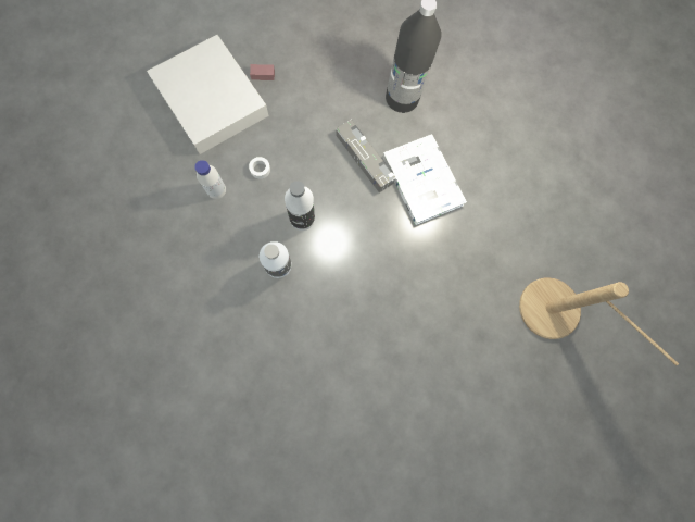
1. Answer this for the image: the spot at pixel 428,156 closer to the camera than the bottle at 275,259?
nope
2. Answer this for the image: the spot at pixel 310,202 closer to the camera than the spot at pixel 206,60?
yep
3. Report the depth value at the book at 424,179. Tell me briefly.
In this image, the depth of the book at 424,179 is roughly 42.9 inches.
4. How far is the box at 209,94 from where the picture was taken? Tell me briefly.
Relative to the camera, the box at 209,94 sits at a depth of 42.8 inches.
